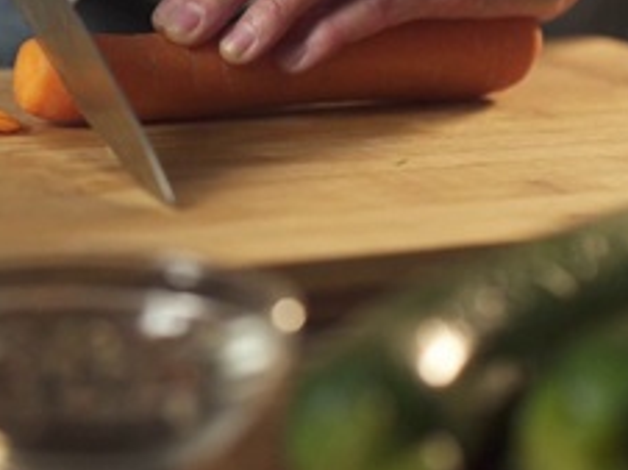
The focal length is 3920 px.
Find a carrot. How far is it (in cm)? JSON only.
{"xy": [268, 84], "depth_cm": 146.5}
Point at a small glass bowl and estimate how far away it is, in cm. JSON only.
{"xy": [87, 365], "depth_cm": 105.9}
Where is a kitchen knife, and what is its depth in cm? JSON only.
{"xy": [48, 4], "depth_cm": 139.8}
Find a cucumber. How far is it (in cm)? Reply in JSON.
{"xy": [468, 362], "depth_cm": 104.2}
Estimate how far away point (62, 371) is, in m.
1.06
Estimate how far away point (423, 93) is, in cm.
148.9
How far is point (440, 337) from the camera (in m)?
1.04
